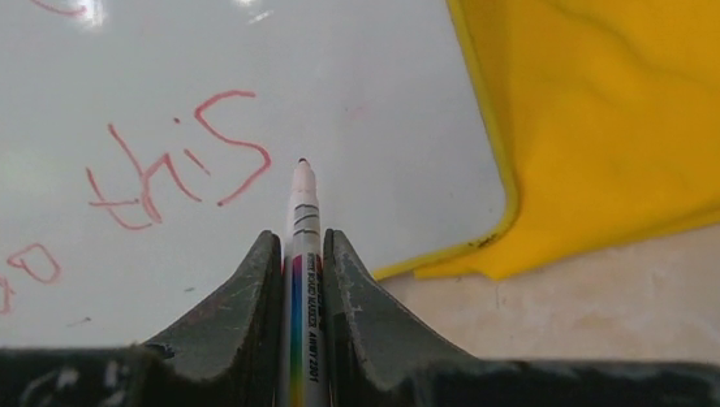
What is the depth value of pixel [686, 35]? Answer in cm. About 28.1 centimeters.
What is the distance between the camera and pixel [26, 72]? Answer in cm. About 24.0 centimeters.
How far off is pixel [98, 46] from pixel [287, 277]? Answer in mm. About 171 millimeters.
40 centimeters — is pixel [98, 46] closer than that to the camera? Yes.
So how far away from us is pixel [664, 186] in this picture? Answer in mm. About 266 millimeters.
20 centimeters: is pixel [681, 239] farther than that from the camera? Yes.
